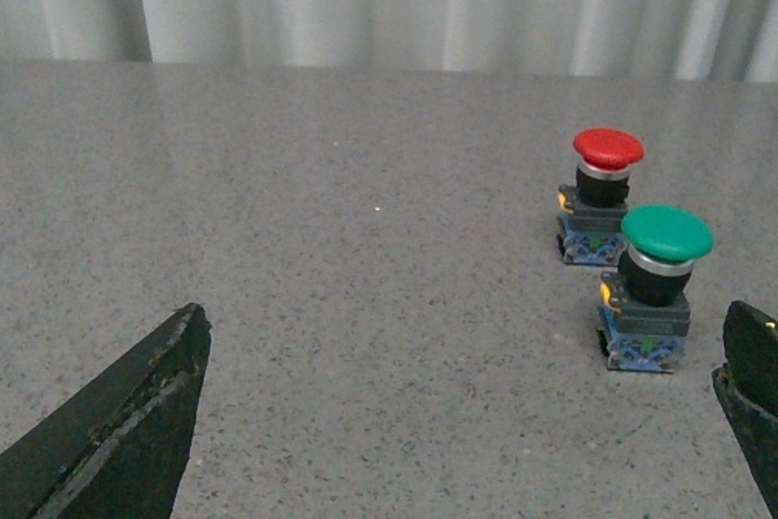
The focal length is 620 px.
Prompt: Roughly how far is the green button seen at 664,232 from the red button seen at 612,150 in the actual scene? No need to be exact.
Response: about 9 cm

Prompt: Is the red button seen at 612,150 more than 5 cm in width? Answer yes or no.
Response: no

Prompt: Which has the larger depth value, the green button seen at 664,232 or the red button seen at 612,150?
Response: the red button

